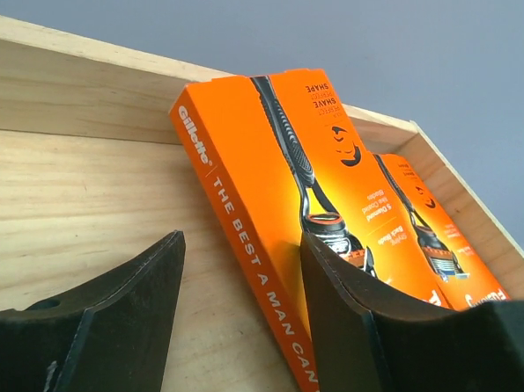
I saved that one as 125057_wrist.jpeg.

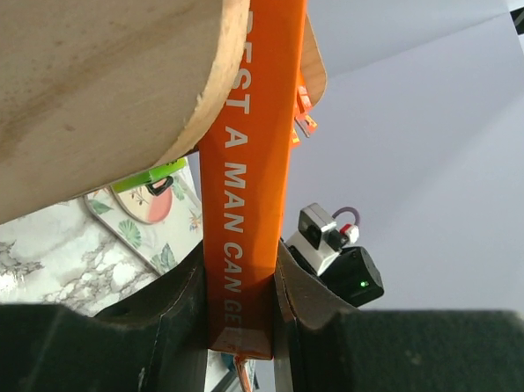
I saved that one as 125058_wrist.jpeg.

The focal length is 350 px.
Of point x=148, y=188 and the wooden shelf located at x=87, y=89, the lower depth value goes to the wooden shelf located at x=87, y=89.
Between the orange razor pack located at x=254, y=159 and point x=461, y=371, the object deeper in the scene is the orange razor pack located at x=254, y=159.
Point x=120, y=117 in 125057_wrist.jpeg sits 18.0 cm from the camera.
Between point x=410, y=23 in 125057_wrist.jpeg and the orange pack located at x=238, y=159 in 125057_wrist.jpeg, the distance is 26.8 cm.
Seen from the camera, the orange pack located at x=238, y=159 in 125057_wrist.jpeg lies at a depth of 15.6 cm.
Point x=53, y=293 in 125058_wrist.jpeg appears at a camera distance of 52.4 cm.
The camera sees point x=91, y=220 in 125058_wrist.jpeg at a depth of 63.7 cm.
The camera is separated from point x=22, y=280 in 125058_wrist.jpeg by 48.4 cm.
